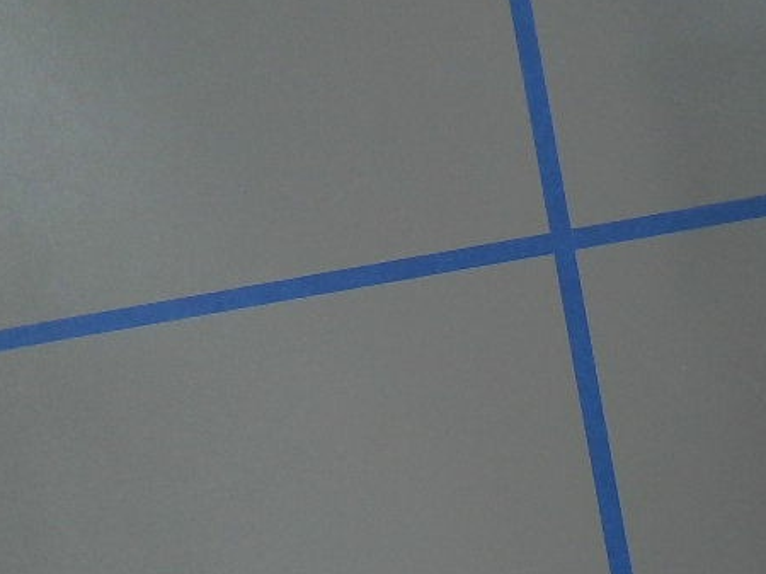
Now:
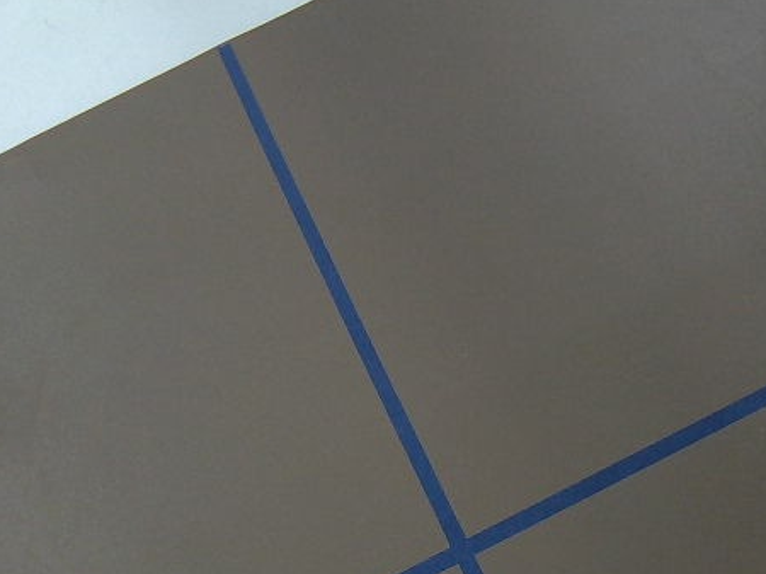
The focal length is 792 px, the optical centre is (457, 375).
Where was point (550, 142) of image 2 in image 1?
out of view
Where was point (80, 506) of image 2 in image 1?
[120, 55]
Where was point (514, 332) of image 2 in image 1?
[701, 2]
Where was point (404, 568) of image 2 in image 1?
[491, 239]
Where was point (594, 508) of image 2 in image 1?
[727, 238]
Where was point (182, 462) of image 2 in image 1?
[256, 38]
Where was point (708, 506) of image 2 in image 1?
out of view
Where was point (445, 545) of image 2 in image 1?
[545, 229]
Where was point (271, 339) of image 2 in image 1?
out of view
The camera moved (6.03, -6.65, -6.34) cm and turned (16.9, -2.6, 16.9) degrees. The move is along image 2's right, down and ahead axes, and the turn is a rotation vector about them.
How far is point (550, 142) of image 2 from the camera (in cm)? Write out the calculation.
In image 1: out of view, so can't triangulate
Depth ≈ 51.4 cm
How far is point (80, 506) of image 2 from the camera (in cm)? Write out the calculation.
In image 1: (120, 55)
Lens distortion: small
Without the rotation = (120, 55) rotated by (-16.9, 2.6, -16.9) degrees = (138, 401)
Disparity in y = 401 - 506 = -105 px
Pixels from centre = 401 - 375 = 26 px
Depth = (focal length · move down - pixels from centre · move ahead) / disparity = (792 · (-6.65) - 26 · (-6.34)) / (-105) = (-5266.8 - (-164.84)) / (-105) = -5101.96 / (-105) = 48.6 cm
